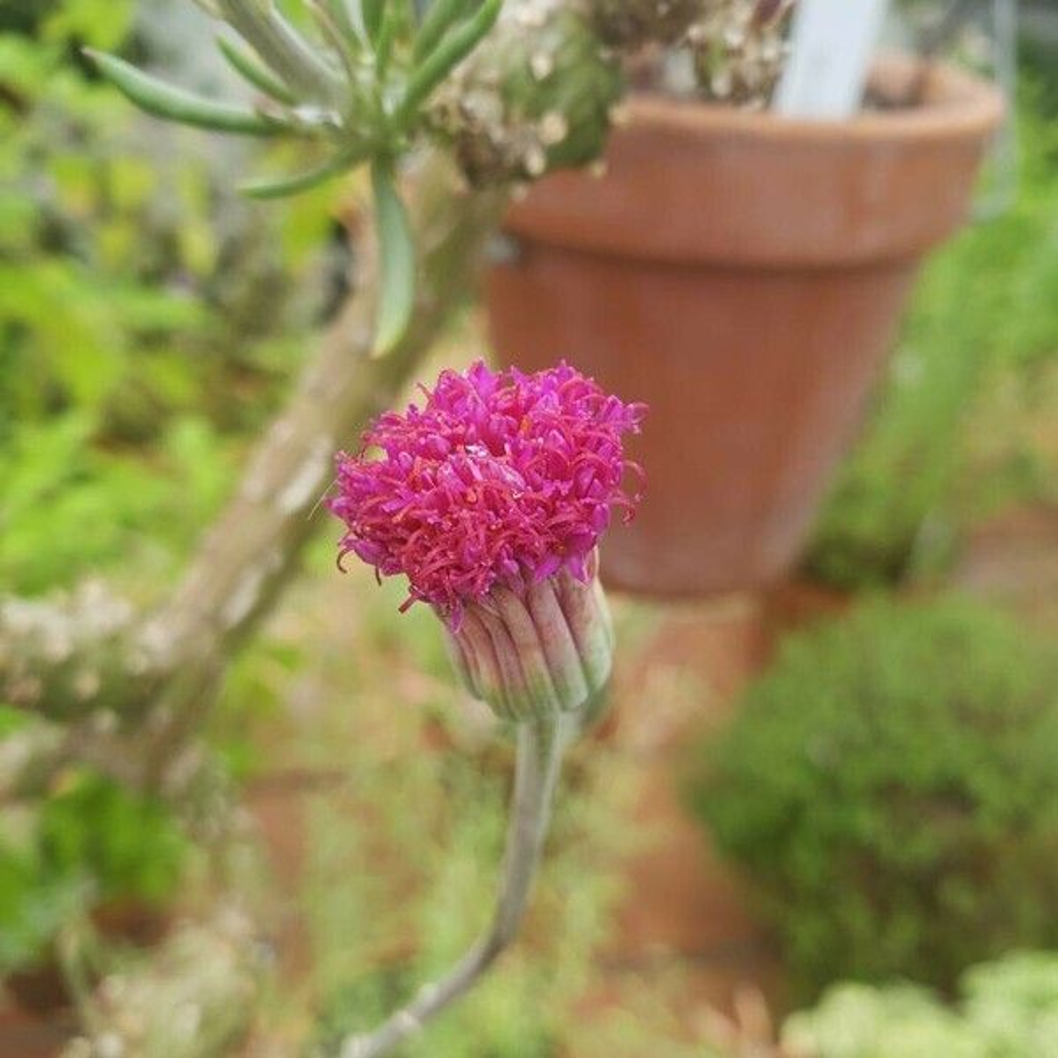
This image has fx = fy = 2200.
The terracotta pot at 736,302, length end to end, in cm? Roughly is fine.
Estimated 12 cm.

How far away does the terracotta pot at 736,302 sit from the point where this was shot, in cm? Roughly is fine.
I'd estimate 45 cm.

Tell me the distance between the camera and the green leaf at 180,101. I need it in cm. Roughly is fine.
Estimated at 30 cm.

